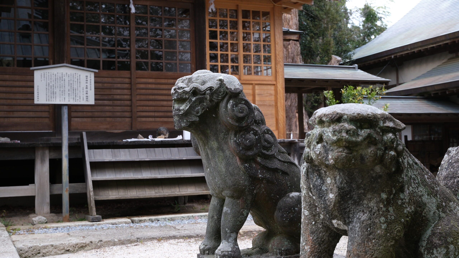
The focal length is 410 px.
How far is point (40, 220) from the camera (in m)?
6.31
